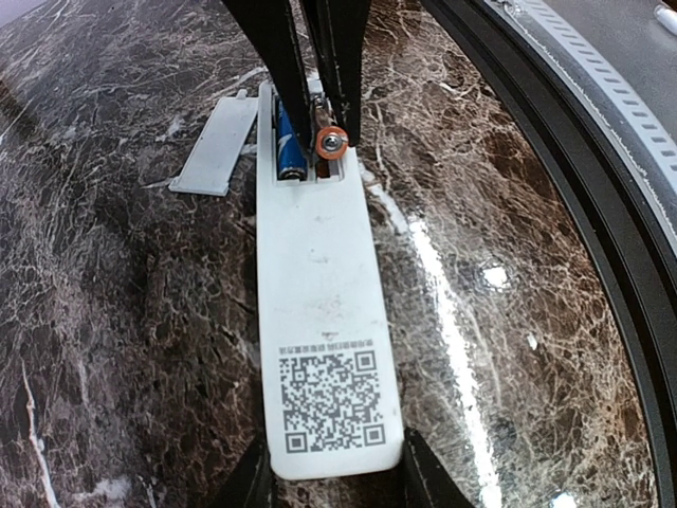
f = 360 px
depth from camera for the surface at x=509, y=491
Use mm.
89 mm
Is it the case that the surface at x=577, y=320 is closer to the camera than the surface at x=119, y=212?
yes
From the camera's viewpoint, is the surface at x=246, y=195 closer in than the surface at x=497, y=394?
no
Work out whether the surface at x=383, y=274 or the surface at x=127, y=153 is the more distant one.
the surface at x=127, y=153
